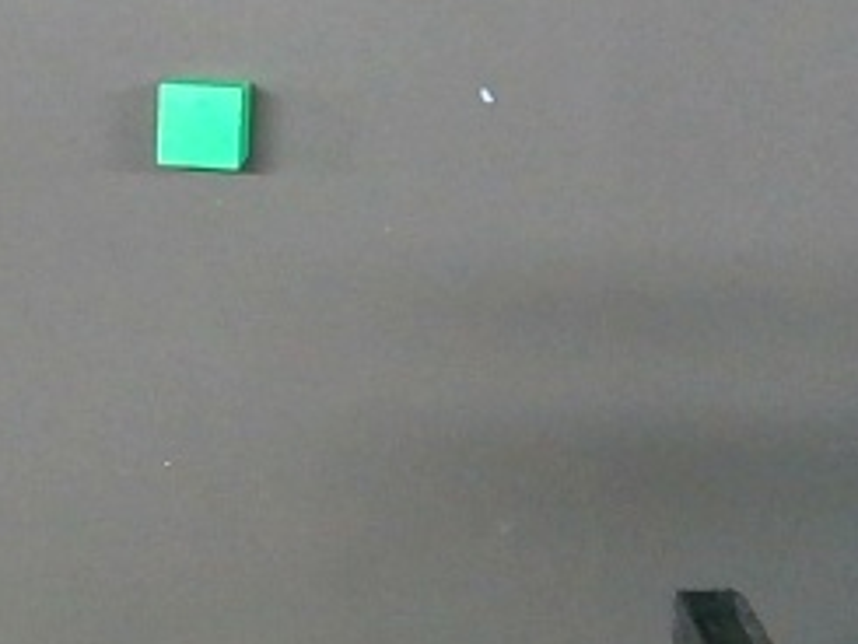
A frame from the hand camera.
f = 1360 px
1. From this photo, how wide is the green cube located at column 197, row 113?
About 3.9 cm, judging by the image.
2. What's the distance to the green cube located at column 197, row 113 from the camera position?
I'd estimate 57.6 cm.
